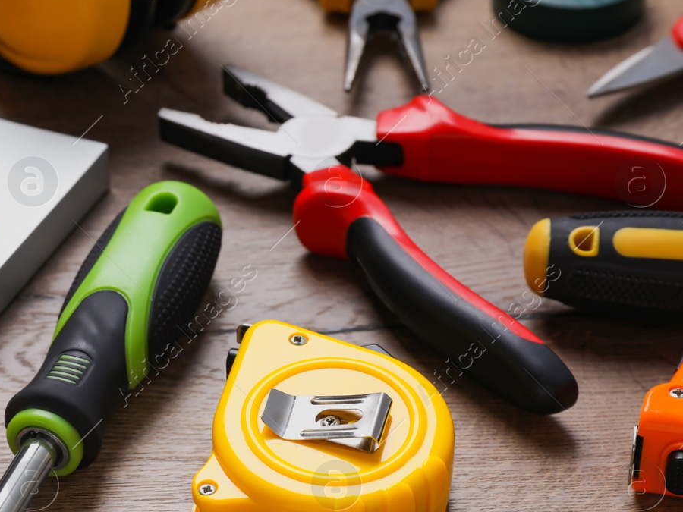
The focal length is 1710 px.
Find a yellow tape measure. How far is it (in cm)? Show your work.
Pixel: (325, 453)
Endpoints: (215, 425), (449, 485)
Apparent span = √((449 − 215)² + (485 − 425)²) = 242 px
Actual span ≈ 5.9 cm
Distance from the camera = focal length × actual span / apparent span = 1710 × 5.9 / 242 = 41.7 cm
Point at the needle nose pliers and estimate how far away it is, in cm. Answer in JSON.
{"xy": [446, 159], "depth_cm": 50.5}
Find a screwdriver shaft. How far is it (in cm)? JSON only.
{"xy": [3, 510], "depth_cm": 41.6}
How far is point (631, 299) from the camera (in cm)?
45.7
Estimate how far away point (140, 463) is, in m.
0.45
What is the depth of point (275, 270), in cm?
49.6
